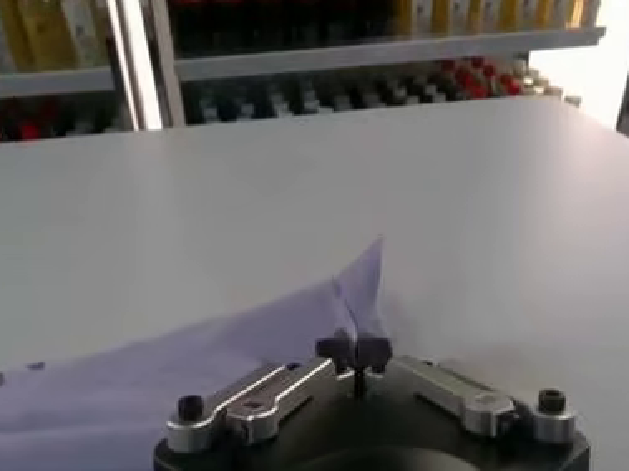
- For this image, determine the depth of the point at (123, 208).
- About 41.2 cm from the camera.
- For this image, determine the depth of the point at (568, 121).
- About 52.3 cm from the camera.
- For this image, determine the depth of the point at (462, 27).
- About 108.0 cm from the camera.
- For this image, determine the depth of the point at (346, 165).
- About 46.2 cm from the camera.
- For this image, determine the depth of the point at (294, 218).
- About 39.1 cm from the camera.
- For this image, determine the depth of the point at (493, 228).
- About 37.1 cm from the camera.
